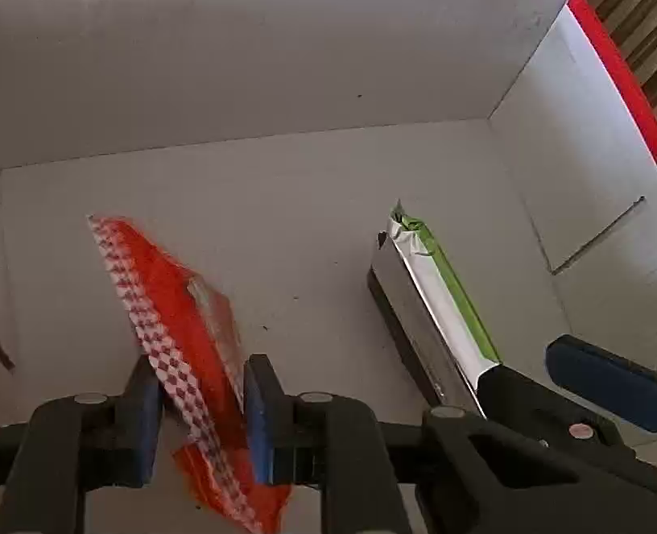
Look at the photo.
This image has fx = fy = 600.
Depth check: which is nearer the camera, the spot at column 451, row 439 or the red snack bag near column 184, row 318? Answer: The spot at column 451, row 439
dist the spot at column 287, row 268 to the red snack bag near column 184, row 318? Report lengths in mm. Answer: 131 mm
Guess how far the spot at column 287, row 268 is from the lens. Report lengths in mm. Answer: 274 mm
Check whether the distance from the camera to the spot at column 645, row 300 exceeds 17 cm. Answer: Yes
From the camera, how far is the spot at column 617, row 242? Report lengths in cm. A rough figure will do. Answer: 26 cm
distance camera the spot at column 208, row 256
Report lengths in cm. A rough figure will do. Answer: 26 cm
